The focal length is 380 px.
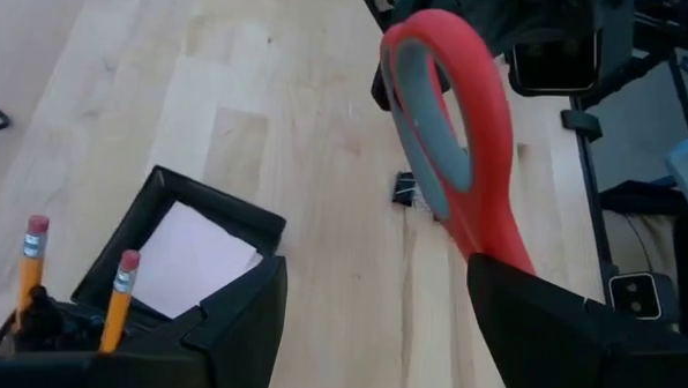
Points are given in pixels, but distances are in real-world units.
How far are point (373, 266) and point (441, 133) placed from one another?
0.806 ft

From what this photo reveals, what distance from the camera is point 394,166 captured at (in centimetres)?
37.3

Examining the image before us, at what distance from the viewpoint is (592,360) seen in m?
0.060

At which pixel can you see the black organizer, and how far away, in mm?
(189, 267), 276 mm

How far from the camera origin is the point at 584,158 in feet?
1.483

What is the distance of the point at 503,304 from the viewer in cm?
8.6

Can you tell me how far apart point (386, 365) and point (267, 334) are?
250 mm

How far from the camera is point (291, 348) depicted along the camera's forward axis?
0.948 ft

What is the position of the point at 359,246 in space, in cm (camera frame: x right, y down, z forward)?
(1.4, 4.7, 33.4)

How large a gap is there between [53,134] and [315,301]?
0.823 ft

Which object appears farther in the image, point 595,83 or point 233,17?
point 233,17

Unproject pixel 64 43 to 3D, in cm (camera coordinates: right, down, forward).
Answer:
(-24.6, -13.2, 32.5)

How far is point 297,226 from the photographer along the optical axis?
325 mm

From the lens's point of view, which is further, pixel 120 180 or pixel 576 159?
pixel 576 159

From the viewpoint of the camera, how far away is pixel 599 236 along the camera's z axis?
41.1cm

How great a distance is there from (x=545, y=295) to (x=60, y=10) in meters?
0.435

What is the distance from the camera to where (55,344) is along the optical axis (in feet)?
0.552

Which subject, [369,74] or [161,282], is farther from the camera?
[369,74]
